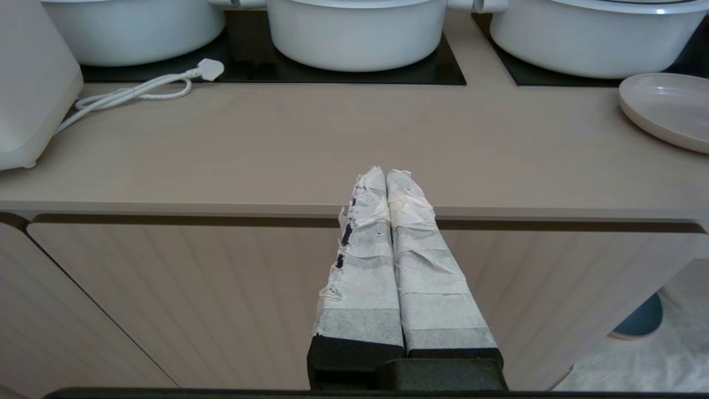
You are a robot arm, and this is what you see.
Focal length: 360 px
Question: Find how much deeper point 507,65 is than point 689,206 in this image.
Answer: Around 0.234 m.

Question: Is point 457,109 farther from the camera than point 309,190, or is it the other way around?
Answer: Point 457,109.

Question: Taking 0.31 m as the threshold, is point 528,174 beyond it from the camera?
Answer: Yes.

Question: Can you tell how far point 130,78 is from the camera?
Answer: Around 0.566 m.

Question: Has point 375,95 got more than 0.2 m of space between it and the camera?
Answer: Yes.

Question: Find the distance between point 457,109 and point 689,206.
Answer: Around 0.283 m.

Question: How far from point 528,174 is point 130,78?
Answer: Around 0.603 m.

